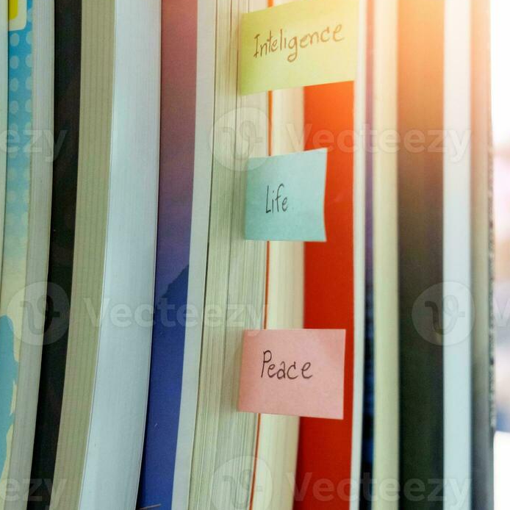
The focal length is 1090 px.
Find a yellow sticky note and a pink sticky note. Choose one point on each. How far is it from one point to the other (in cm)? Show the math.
Yellow sticky note: at (299, 42), depth ≈ 44.0 cm
Pink sticky note: at (293, 372), depth ≈ 43.8 cm
Difference in the image plane ≈ 13.3 cm
Depth difference = 44.0 - 43.8 = 0.2 cm
Straight-line distance = sqrt(difference in the image plane^2 + depth difference^2) = sqrt(13.3^2 + 0.2^2) = 13.3 cm
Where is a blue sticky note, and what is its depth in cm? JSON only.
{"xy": [286, 197], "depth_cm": 43.3}
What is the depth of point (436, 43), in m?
0.430
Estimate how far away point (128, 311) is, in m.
0.443
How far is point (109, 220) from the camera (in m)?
0.438
